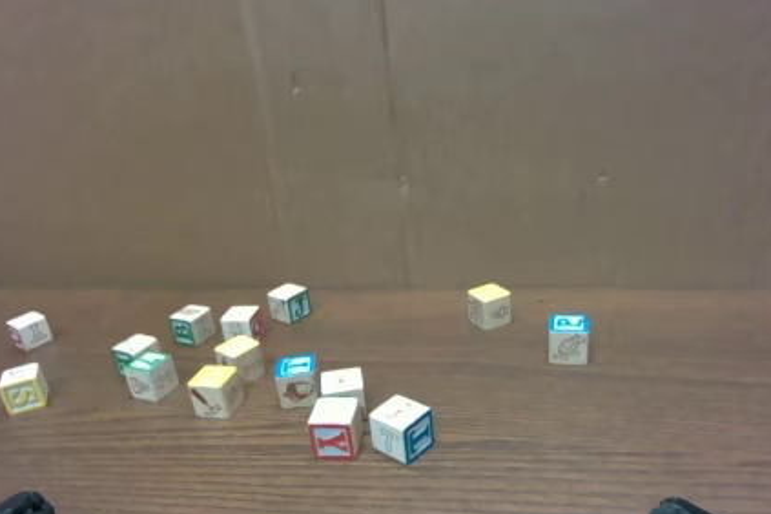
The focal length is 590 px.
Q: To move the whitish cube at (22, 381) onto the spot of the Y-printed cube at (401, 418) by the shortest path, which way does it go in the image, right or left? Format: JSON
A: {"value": "right"}
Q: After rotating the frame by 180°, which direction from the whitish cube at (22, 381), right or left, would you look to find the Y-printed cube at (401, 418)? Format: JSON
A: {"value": "left"}
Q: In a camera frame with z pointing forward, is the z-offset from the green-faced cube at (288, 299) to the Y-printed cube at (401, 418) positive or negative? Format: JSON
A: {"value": "negative"}
